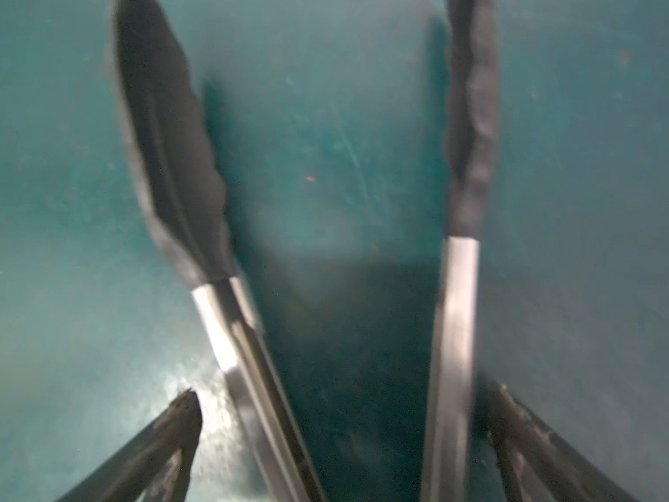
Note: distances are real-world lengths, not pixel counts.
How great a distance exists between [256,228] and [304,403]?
0.200 feet

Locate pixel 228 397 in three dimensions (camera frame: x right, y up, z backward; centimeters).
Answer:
(-3.8, -4.9, -10.9)

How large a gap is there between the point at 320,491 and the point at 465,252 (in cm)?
8.7

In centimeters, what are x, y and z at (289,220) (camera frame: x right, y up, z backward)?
(-1.6, 1.1, -10.9)

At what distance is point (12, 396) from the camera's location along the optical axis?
12.1 cm

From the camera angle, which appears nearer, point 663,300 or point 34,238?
point 663,300

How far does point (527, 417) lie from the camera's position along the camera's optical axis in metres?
0.077

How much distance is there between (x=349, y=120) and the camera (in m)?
0.108

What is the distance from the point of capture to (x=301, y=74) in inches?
4.37

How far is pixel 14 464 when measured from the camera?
119 millimetres

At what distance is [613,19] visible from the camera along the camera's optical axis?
0.317 ft

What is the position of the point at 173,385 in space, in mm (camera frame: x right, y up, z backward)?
(-60, -47, -112)

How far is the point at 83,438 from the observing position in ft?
0.380

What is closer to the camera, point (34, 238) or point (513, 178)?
point (513, 178)

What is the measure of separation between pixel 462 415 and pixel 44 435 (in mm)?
155

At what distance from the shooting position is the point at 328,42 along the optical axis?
4.34 inches

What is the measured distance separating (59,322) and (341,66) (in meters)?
0.145

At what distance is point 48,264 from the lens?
122mm

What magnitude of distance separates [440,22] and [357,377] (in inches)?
4.85

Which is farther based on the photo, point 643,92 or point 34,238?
point 34,238
